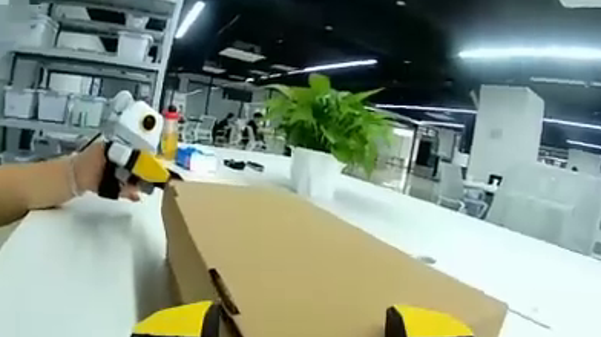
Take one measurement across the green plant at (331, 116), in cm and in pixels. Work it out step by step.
Actual size ≈ 35.4 cm
Opposite edges: (275, 95), (390, 138)
Apparent size = √((390 - 275)² + (138 - 95)²) = 123 px
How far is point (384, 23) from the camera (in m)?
3.88
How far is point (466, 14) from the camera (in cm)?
298.3
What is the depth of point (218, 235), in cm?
20.7
